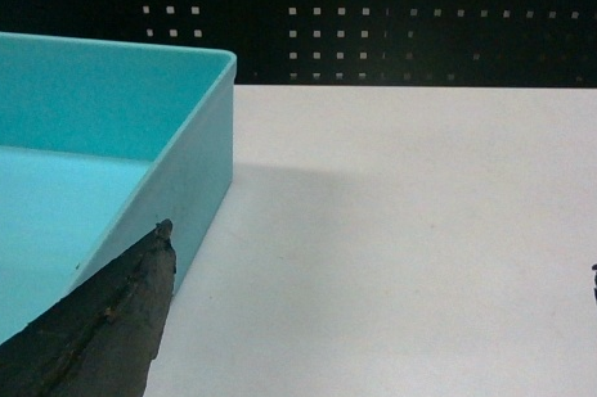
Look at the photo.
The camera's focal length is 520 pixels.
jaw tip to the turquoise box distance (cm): 38.5
